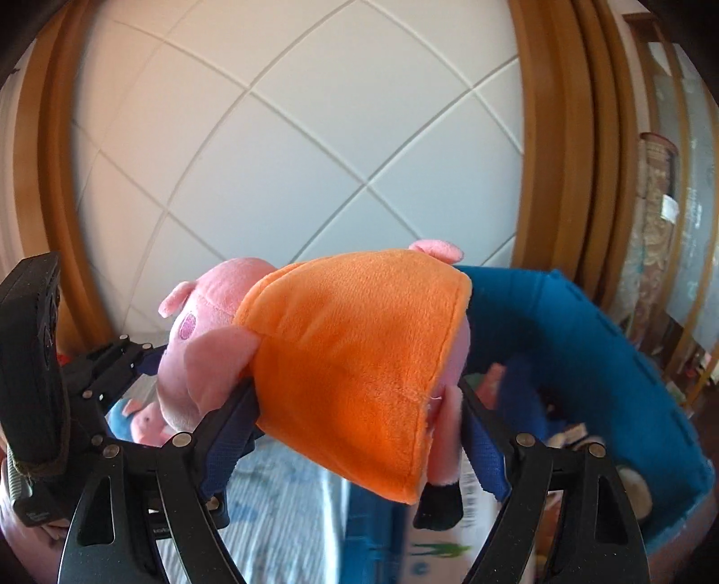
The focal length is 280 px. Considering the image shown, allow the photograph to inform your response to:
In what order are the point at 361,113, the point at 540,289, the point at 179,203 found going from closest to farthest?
the point at 540,289, the point at 361,113, the point at 179,203

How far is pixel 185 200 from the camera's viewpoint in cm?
66.6

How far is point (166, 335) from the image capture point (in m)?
0.844

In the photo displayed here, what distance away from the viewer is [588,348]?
364 mm

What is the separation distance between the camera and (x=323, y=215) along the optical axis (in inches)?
28.30

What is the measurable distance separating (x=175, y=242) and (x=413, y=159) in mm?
750

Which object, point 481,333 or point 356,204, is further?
point 356,204

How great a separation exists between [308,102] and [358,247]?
43.0 centimetres

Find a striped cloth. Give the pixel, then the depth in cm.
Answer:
(279, 503), 38.8 cm

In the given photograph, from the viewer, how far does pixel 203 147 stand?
23.50 inches

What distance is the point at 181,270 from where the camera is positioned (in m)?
0.772

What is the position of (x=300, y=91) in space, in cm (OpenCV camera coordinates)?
(-13.8, -55.4, 54.6)

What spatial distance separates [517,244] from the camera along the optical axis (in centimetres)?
68.8

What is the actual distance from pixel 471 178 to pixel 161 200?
3.025ft

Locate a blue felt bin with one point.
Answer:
(607, 342)

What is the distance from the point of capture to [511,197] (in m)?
0.691

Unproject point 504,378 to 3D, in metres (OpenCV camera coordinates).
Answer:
(0.225, 0.109, 0.361)

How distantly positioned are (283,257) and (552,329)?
0.720 m

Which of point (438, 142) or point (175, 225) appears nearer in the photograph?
point (438, 142)
